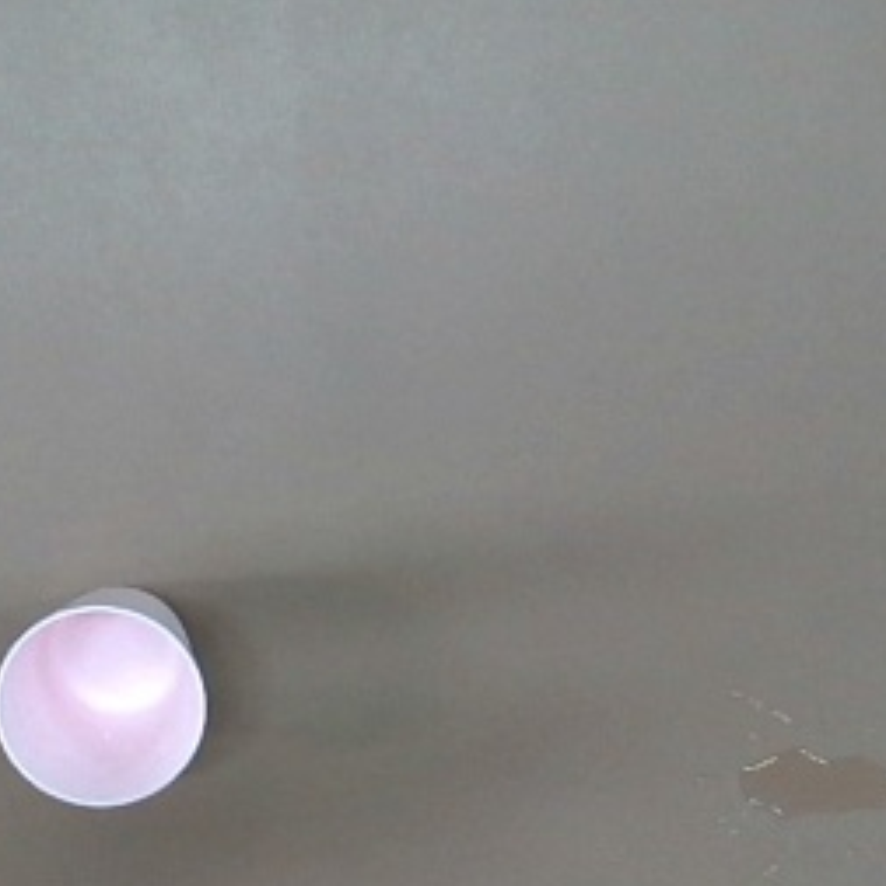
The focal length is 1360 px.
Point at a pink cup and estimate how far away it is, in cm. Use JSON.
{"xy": [96, 698], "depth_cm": 56.1}
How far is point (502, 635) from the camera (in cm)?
57.6
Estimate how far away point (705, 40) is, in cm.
51.9
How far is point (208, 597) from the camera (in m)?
0.57
